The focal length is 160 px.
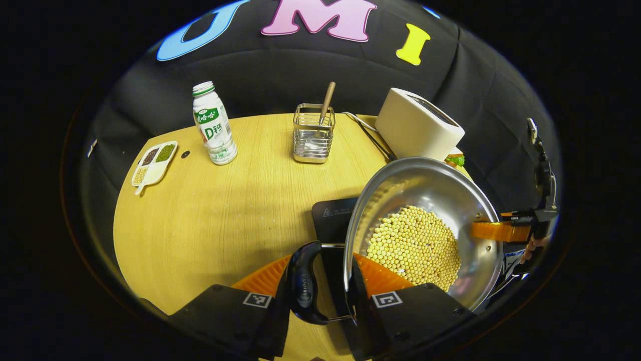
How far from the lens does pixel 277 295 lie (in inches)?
2.74

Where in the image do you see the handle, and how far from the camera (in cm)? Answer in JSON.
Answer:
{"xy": [302, 283], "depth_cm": 8.8}

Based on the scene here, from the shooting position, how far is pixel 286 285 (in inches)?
3.37

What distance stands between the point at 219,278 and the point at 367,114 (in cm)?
76.1

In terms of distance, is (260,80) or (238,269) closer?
(238,269)

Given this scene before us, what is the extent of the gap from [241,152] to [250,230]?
210 millimetres

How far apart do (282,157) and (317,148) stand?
0.276 ft

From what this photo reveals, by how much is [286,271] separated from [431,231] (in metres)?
0.214

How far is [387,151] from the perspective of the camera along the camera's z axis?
1.272 ft

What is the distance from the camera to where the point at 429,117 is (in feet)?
0.770

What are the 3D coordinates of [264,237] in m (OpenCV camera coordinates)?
(-0.084, 0.092, 0.218)

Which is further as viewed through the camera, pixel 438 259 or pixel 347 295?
pixel 438 259

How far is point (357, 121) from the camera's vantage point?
479mm

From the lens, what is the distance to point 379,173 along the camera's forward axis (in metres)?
0.159

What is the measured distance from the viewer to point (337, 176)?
0.313m

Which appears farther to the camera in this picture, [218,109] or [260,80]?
[260,80]

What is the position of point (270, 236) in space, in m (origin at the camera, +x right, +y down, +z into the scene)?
(-0.075, 0.089, 0.221)

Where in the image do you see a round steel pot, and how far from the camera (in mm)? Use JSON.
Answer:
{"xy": [425, 185], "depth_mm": 206}

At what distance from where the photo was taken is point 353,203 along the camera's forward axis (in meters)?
0.208
